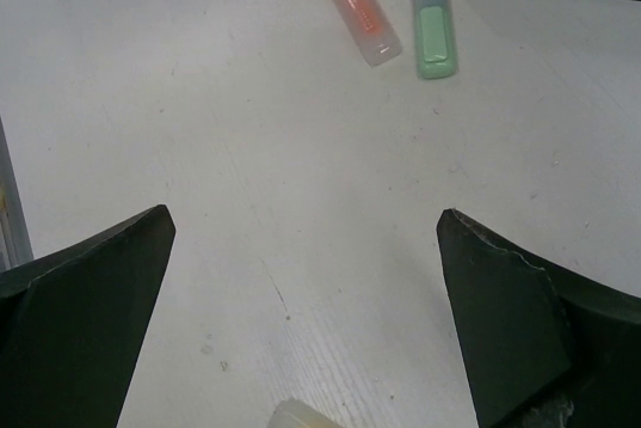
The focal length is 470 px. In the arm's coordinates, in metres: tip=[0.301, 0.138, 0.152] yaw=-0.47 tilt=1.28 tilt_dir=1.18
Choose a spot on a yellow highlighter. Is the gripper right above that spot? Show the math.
Yellow highlighter: at (295, 427)
Spot straight below the gripper: (368, 283)
Gap right in the picture ≈ -0.043 m
Gap up in the picture ≈ -0.077 m
Picture right, in the arm's axes = (cos(yaw), sin(yaw)) = (cos(-0.47), sin(-0.47)) = (0.892, -0.453)
Picture up, in the arm's axes = (-sin(yaw), cos(yaw)) = (0.453, 0.892)
Move = gap right × picture right + gap up × picture up = -0.043 × (0.892, -0.453) + (-0.077) × (0.453, 0.892) = (-0.073, -0.049) m
New position = tip + move = (0.301, 0.138) + (-0.073, -0.049) = (0.228, 0.089) m
Length of the move = √((-0.073)² + (-0.049)²) = 0.088 m
Lined up (within 0.02 m)? 0.088 ≥ 0.02, so no
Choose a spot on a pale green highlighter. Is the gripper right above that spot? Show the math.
Pale green highlighter: at (433, 35)
Spot straight below the gripper: (368, 283)
Gap right in the picture ≈ 0.050 m
Gap up in the picture ≈ 0.150 m
Picture right, in the arm's axes = (cos(yaw), sin(yaw)) = (cos(-0.47), sin(-0.47)) = (0.892, -0.453)
Picture up, in the arm's axes = (-sin(yaw), cos(yaw)) = (0.453, 0.892)
Move = gap right × picture right + gap up × picture up = 0.050 × (0.892, -0.453) + 0.150 × (0.453, 0.892) = (0.113, 0.111) m
New position = tip + move = (0.301, 0.138) + (0.113, 0.111) = (0.414, 0.249) m
Length of the move = √(0.113² + 0.111²) = 0.158 m
Lined up (within 0.02 m)? 0.158 ≥ 0.02, so no
